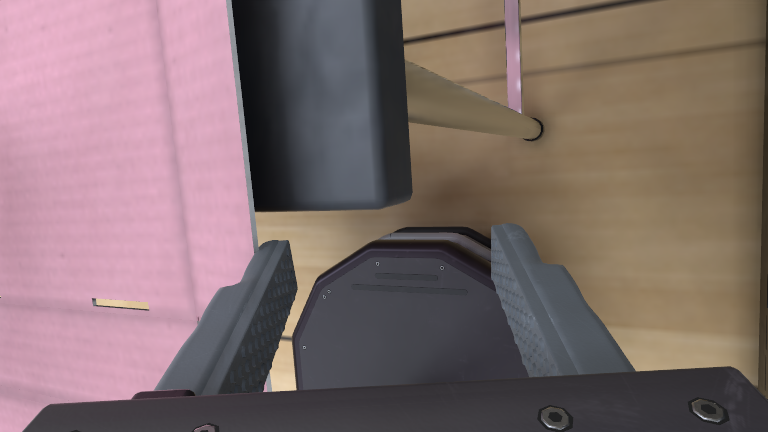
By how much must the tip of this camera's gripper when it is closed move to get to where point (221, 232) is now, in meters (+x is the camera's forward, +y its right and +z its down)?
(0.002, -0.059, -0.009)

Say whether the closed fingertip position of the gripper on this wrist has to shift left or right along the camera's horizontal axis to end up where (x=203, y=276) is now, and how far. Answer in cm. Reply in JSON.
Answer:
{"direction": "left", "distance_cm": 7.1}

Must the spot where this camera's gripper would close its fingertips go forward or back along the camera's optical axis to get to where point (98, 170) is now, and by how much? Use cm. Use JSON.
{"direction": "forward", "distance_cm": 3.7}

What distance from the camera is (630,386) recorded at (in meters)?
0.070

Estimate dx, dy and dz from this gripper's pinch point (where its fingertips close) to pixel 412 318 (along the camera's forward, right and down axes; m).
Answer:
(0.646, 0.046, 0.161)

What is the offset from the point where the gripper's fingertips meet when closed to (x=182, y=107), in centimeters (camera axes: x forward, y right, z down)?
(0.8, -7.6, -5.4)

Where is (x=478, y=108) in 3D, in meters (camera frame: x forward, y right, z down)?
(0.420, 0.084, -0.096)

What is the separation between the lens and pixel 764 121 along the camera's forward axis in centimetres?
78.3

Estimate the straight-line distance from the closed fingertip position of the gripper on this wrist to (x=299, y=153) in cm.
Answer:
4.8

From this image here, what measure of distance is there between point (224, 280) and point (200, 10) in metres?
0.091

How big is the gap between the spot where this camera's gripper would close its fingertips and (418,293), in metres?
0.648

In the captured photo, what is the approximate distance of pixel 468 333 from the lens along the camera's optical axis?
2.531ft

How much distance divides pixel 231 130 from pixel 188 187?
0.038 metres

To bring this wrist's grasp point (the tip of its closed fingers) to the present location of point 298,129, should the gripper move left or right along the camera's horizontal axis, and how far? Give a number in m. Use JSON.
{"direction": "left", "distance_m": 0.032}

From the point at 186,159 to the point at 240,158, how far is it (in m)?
0.036

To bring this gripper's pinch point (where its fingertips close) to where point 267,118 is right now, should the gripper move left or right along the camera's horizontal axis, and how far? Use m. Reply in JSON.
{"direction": "left", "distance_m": 0.044}

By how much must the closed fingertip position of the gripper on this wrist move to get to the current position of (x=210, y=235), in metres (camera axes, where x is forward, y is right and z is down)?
(0.007, -0.065, -0.007)

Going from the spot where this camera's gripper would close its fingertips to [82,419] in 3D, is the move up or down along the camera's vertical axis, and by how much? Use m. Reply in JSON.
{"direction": "down", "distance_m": 0.017}

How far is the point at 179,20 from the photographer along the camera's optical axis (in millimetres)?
165

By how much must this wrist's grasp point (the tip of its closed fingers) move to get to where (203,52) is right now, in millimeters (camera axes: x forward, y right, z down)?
(-6, -63, -69)
